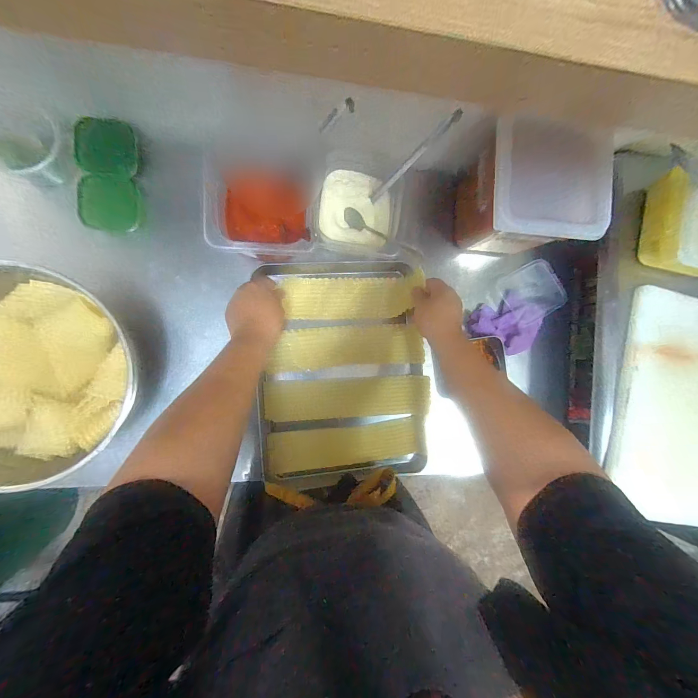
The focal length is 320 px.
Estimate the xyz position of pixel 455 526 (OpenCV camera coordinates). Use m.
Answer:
(0.478, 0.799, 1.458)

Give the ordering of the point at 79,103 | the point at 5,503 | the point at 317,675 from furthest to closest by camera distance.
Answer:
1. the point at 79,103
2. the point at 5,503
3. the point at 317,675

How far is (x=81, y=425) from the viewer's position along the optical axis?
495mm

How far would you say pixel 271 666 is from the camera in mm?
205

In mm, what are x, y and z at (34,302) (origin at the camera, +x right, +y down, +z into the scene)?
(-474, -71, 490)

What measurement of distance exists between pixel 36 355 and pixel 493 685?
0.669 metres

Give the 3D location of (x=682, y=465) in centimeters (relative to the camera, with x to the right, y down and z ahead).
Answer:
(65.1, 22.7, 63.3)

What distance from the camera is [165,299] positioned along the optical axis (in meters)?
0.569

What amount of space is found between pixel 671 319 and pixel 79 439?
101.4 centimetres

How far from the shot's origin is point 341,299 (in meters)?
0.610

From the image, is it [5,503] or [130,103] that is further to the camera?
[130,103]

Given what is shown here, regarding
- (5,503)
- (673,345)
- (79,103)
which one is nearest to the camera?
(5,503)

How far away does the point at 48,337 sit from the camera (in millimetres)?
499

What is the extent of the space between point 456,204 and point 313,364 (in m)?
0.434

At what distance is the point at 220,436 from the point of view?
344mm

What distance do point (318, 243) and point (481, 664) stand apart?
550mm

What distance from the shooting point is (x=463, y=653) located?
8.53 inches

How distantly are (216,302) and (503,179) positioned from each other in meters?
0.505

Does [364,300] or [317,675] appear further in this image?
[364,300]

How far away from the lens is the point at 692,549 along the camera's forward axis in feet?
2.531

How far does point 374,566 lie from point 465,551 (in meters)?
1.410

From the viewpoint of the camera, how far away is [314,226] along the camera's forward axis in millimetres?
563

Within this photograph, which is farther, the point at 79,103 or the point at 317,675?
the point at 79,103
